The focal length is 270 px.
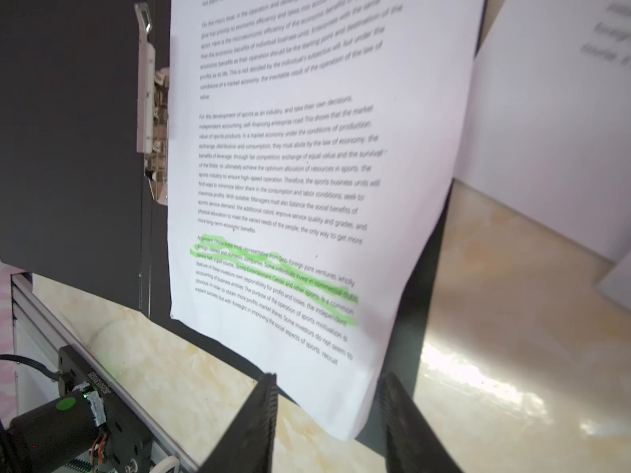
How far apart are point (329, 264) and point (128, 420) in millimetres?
289

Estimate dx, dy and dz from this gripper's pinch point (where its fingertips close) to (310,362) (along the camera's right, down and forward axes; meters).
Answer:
(-0.006, 0.022, 0.070)

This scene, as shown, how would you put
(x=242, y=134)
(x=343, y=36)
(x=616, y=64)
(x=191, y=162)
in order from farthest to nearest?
(x=191, y=162) > (x=242, y=134) > (x=343, y=36) > (x=616, y=64)

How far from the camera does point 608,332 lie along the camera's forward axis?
0.096 meters

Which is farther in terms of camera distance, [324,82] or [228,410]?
[228,410]

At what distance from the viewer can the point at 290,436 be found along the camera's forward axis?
7.22 inches

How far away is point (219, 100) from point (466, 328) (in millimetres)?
198

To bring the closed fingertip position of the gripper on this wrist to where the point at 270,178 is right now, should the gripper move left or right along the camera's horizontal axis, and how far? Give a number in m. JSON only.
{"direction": "left", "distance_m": 0.031}

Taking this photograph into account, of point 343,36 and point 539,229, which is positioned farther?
point 343,36

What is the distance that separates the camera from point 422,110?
0.391ft

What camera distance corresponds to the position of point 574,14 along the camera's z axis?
94 mm

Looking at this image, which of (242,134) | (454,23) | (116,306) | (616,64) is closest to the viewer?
(616,64)

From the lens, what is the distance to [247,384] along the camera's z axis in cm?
20.0

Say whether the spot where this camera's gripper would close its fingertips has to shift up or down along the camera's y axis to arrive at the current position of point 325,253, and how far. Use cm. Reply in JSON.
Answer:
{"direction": "up", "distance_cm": 4.1}

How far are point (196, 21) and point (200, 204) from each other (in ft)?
0.392

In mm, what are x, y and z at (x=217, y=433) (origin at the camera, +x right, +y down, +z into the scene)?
(-81, 153, 224)

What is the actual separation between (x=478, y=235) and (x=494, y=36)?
0.077m

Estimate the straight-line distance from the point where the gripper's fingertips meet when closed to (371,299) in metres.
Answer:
0.056

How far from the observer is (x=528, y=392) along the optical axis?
0.111 m

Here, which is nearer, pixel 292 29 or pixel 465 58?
pixel 465 58

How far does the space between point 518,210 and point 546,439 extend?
0.305ft

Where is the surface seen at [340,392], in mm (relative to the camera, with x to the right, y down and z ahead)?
(15, 85, 154)

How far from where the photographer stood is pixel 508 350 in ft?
0.374

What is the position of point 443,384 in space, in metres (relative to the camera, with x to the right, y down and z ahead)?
(0.064, 0.069, 0.129)

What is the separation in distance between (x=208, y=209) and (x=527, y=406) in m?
0.213

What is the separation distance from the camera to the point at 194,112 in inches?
7.81

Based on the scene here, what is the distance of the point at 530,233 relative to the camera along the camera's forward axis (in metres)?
0.106
